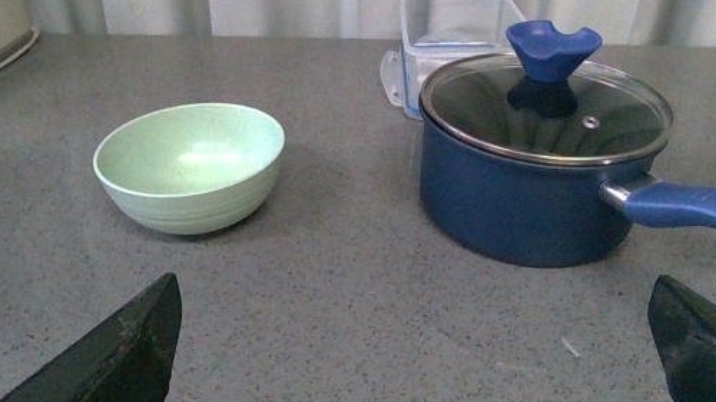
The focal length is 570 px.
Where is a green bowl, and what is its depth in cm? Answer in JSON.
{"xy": [186, 169], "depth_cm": 46.5}
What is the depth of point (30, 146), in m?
0.526
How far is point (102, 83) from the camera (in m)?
0.651
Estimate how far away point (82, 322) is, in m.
0.338
